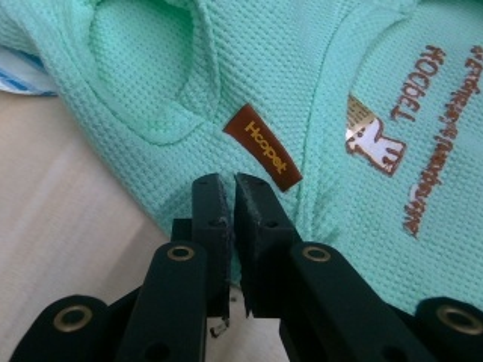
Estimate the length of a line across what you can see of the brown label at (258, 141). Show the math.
True size ≈ 2.7 cm
Edge pixels: (234, 115), (297, 181)
Apparent size = √((297 - 234)² + (181 - 115)²) = 91 px
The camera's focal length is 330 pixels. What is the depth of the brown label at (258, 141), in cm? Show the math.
Distance from the camera = focal length × true size / apparent size = 330 × 2.7 / 91 = 9.8 cm
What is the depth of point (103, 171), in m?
0.113
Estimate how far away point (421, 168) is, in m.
0.107
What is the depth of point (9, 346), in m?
0.097
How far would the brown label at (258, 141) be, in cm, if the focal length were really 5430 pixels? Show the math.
Distance from the camera = focal length × true size / apparent size = 5430 × 2.7 / 91 = 161.1 cm
